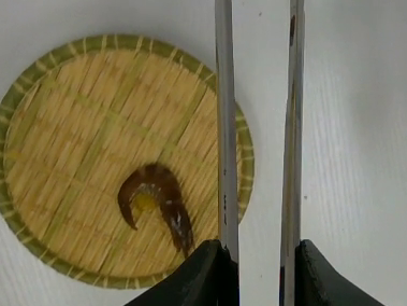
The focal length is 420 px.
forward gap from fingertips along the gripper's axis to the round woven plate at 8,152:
11.7 cm
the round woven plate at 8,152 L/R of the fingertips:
Left
